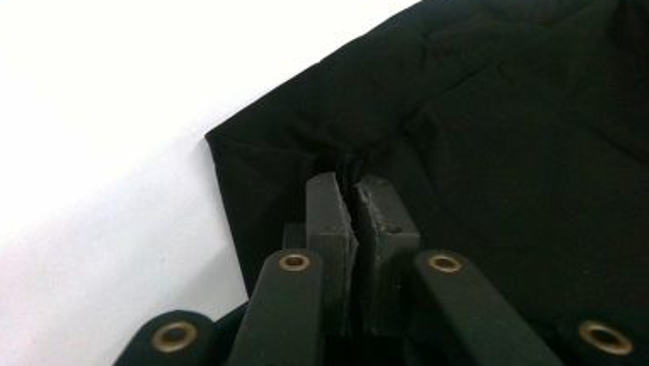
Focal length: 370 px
The spot at pixel (x=266, y=234) or the cloth seen at (x=505, y=104), farther from camera?
[1] the cloth seen at (x=505, y=104) [2] the spot at pixel (x=266, y=234)
Answer: [1] the cloth seen at (x=505, y=104)
Camera distance of the spot at pixel (x=503, y=102)?
[1] 0.135 meters [2] 0.227 meters [3] 0.380 meters [4] 0.080 meters
Answer: [1] 0.135 meters
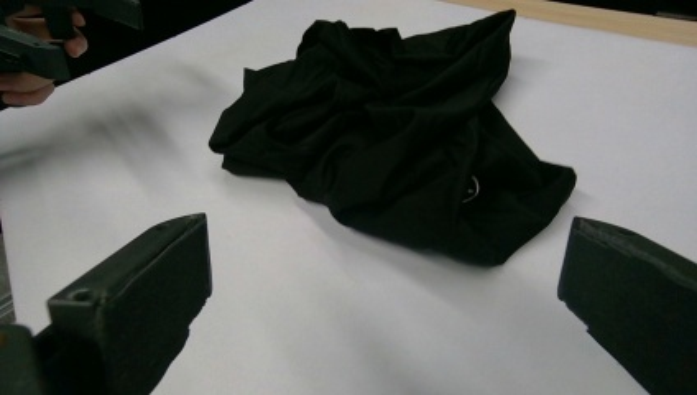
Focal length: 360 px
The spot at pixel (x=207, y=367) or the spot at pixel (x=309, y=180), farther from camera?
[1] the spot at pixel (x=309, y=180) [2] the spot at pixel (x=207, y=367)
Answer: [1] the spot at pixel (x=309, y=180)
Camera distance of the garment seen at (x=403, y=130)?
[1] 0.085 meters [2] 0.132 meters [3] 0.206 meters [4] 0.321 meters
Answer: [3] 0.206 meters
